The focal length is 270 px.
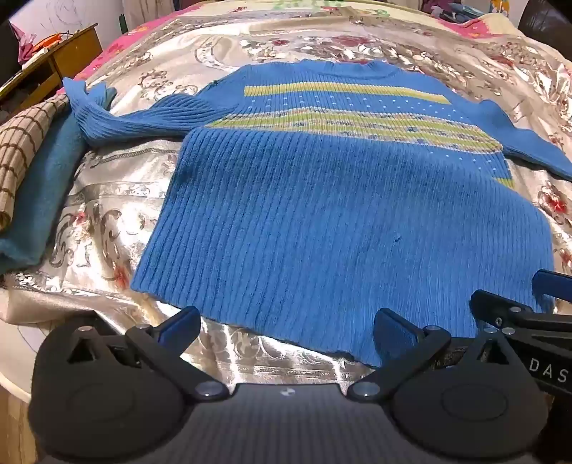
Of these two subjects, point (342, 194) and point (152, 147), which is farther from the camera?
point (152, 147)

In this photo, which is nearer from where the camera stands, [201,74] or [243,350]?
[243,350]

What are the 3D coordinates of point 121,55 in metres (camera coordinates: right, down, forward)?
(-0.493, -0.570, 0.512)

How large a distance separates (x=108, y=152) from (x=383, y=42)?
0.551 metres

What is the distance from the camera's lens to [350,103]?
0.277 metres

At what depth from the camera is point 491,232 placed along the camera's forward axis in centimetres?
16.3

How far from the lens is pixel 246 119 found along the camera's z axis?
0.263 meters

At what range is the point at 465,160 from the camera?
0.763 feet

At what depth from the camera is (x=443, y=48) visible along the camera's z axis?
1.490 ft

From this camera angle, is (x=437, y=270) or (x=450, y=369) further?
(x=437, y=270)

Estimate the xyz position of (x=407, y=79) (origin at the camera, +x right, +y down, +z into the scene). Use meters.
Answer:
(0.176, -0.247, 0.305)

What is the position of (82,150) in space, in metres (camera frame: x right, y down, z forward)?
(-0.283, -0.134, 0.268)

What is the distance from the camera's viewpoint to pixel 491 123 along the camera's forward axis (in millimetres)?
254

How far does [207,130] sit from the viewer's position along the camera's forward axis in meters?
0.191

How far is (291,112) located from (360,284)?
20.7 centimetres

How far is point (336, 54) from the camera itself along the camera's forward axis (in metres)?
0.373

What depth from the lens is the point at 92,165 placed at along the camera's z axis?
9.74 inches

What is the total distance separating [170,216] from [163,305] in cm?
6.8

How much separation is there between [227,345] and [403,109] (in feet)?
1.033

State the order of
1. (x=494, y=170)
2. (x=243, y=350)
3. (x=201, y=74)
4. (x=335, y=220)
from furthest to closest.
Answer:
(x=201, y=74)
(x=494, y=170)
(x=335, y=220)
(x=243, y=350)

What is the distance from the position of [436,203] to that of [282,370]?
158 millimetres

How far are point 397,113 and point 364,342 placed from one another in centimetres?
26.0

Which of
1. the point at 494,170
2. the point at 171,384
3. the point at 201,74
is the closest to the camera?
the point at 171,384
